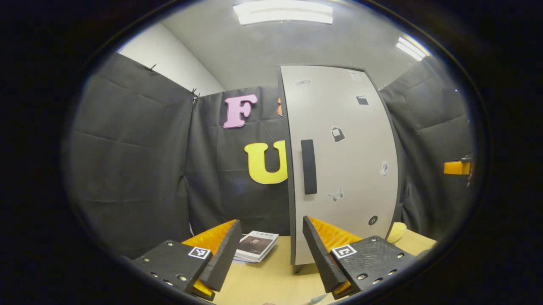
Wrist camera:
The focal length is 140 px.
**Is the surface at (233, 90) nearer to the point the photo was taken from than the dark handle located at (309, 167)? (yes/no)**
No

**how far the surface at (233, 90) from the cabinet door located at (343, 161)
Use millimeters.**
1205 millimeters

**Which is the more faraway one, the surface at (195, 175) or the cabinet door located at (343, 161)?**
The surface at (195, 175)

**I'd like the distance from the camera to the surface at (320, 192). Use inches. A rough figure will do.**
14 inches

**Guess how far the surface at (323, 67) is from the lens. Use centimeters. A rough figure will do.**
44 centimeters

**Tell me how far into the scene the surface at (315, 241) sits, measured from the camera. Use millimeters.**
88 millimeters

